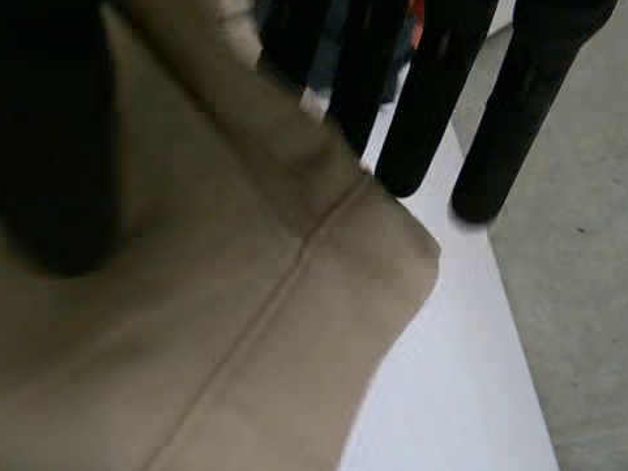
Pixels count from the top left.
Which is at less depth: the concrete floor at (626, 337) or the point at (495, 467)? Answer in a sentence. The point at (495, 467) sits closer.
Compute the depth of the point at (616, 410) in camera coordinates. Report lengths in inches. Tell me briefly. Depth: 19.4 in.
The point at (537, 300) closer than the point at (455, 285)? No.
